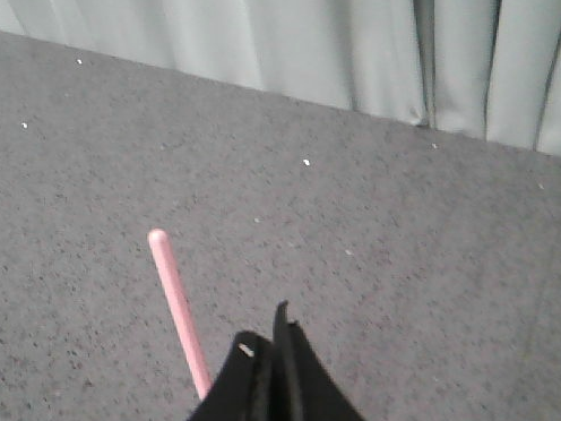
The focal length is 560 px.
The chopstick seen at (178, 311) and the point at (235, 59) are 47.4cm apart.
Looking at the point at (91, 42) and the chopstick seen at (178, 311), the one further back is the point at (91, 42).
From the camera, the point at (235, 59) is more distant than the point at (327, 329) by 23.5cm.
